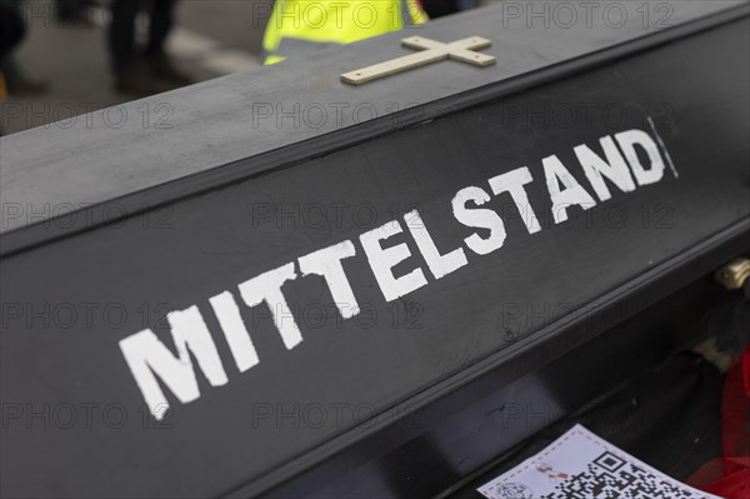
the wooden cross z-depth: 2.1m
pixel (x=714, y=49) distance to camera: 2.3m
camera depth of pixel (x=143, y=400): 1.6m
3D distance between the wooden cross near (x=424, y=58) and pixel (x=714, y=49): 0.5m
